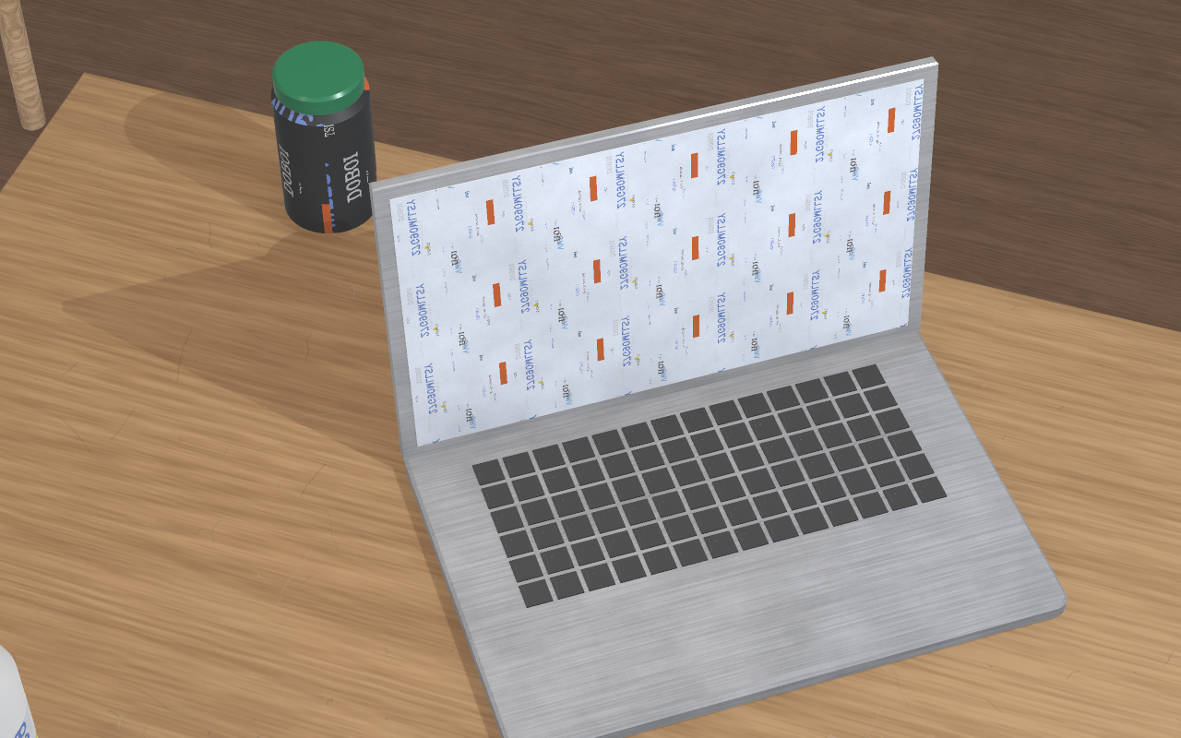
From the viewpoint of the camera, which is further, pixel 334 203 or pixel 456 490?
pixel 334 203

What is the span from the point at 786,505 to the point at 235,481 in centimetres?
33.3

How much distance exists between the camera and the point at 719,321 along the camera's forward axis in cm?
151.8

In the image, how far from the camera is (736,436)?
4.989 feet

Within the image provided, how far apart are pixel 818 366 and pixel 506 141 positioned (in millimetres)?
1320

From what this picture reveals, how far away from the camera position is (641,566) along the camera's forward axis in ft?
4.773

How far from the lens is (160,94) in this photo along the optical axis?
68.65 inches

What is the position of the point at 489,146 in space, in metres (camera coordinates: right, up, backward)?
(-0.115, 0.253, -2.828)

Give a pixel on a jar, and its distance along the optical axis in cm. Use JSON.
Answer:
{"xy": [324, 136], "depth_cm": 158.0}

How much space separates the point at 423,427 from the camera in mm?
1497

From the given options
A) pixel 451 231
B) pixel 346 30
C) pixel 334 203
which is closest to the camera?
pixel 451 231

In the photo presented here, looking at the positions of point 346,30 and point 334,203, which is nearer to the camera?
point 334,203

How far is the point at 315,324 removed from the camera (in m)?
1.599

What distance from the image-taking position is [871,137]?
1.462 meters

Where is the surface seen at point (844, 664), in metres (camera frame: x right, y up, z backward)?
(0.144, -0.167, -1.411)

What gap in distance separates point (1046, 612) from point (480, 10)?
1694 millimetres

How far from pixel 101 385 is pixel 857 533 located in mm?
481

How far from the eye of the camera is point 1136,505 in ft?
4.930
